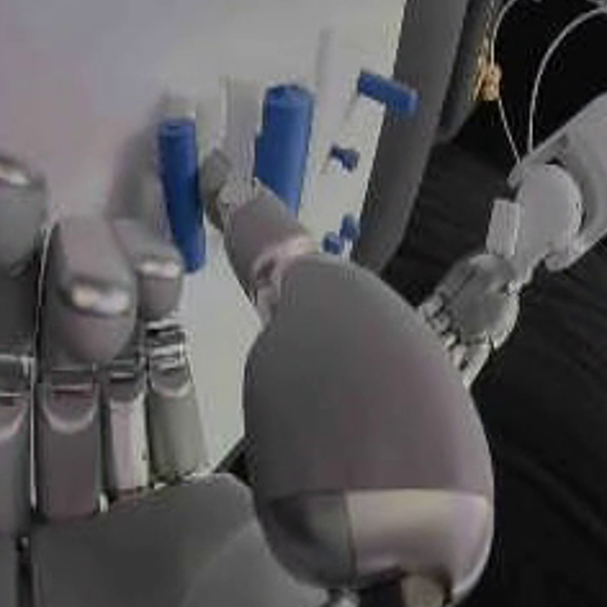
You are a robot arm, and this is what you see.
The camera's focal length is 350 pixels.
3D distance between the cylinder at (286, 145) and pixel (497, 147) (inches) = 118.3
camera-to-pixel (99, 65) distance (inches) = 3.4
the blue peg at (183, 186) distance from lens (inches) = 4.8
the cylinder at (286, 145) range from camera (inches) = 5.9
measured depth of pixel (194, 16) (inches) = 4.3
